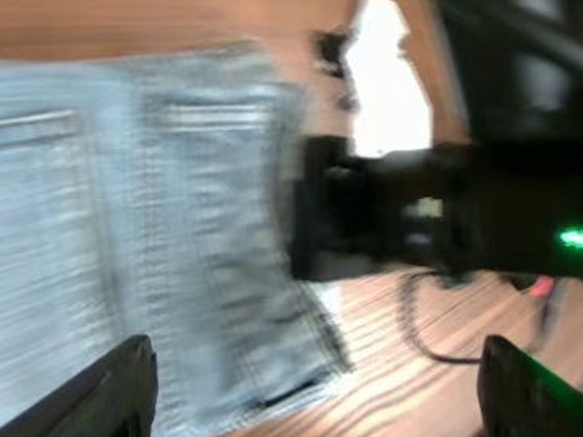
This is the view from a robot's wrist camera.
<question>Right or left: which way to slide the gripper toward the denim at (x=55, y=210)?</question>
<answer>left</answer>
<question>what's the forward distance to the denim at (x=55, y=210) from the fingertips along the gripper's axis</question>
<answer>approx. 15.1 cm</answer>
